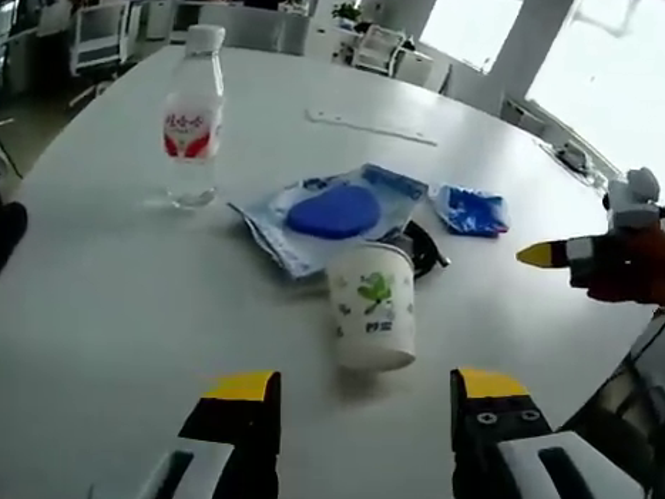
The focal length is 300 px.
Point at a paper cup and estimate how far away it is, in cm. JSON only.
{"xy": [372, 278], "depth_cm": 20.2}
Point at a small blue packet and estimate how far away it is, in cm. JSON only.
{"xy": [476, 214], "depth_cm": 43.2}
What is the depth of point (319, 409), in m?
0.177
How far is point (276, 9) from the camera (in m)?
2.032
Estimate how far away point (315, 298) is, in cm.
24.3
